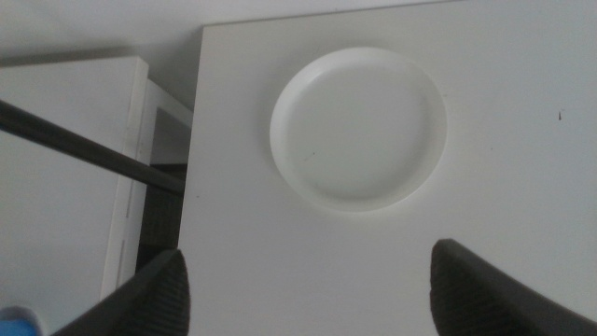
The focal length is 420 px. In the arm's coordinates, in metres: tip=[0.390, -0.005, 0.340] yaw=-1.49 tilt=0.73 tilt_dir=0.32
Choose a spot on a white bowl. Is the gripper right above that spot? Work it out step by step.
White bowl: at (359, 128)
Spot straight below the gripper: (379, 295)
Gap right in the image ~ -0.004 m
Gap up in the image ~ 0.175 m
Image right, in the arm's axes = (cos(yaw), sin(yaw)) = (cos(-1.49), sin(-1.49)) = (0.081, -0.997)
Image up, in the arm's axes = (-sin(yaw), cos(yaw)) = (0.997, 0.081)
Move = gap right * image right + gap up * image up = -0.004 * (0.081, -0.997) + 0.175 * (0.997, 0.081) = (0.174, 0.018) m
Goal = tip + move = (0.390, -0.005) + (0.174, 0.018) = (0.564, 0.013) m
Distance to move = sqrt(0.174**2 + 0.018**2) = 0.175 m
Lined up (within 0.02 m)? 0.175 >= 0.02, so no
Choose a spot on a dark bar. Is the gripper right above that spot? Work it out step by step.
Dark bar: at (85, 150)
Spot straight below the gripper: (379, 295)
Gap right in the image ~ -0.216 m
Gap up in the image ~ 0.121 m
Image right, in the arm's axes = (cos(yaw), sin(yaw)) = (cos(-1.49), sin(-1.49)) = (0.081, -0.997)
Image up, in the arm's axes = (-sin(yaw), cos(yaw)) = (0.997, 0.081)
Move = gap right * image right + gap up * image up = -0.216 * (0.081, -0.997) + 0.121 * (0.997, 0.081) = (0.103, 0.225) m
Goal = tip + move = (0.390, -0.005) + (0.103, 0.225) = (0.493, 0.220) m
Distance to move = sqrt(0.103**2 + 0.225**2) = 0.247 m
Lined up (within 0.02 m)? 0.247 >= 0.02, so no
